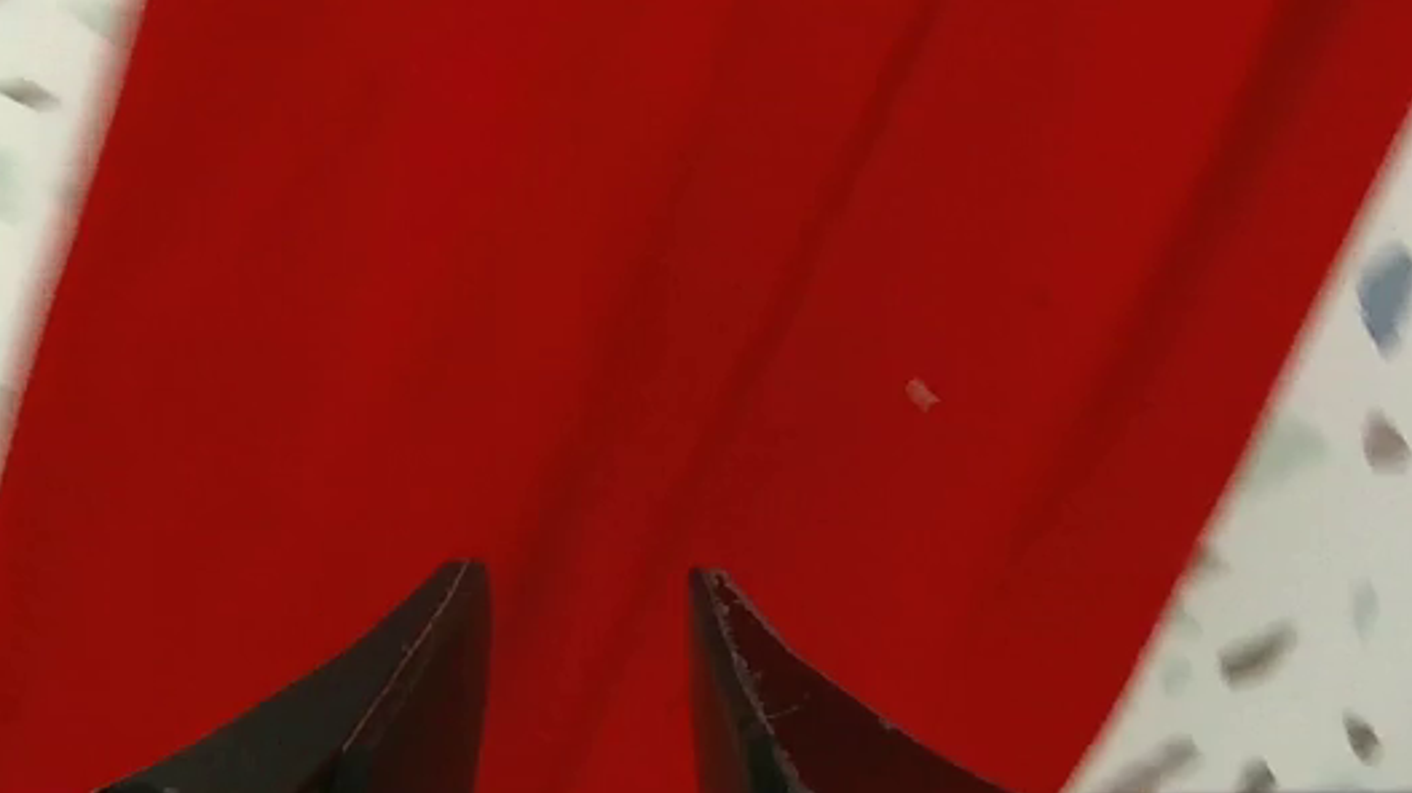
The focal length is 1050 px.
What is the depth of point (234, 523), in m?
0.21
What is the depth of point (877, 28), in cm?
19.3
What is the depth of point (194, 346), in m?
0.20
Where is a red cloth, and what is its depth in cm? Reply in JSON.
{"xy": [604, 135], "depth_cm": 19.6}
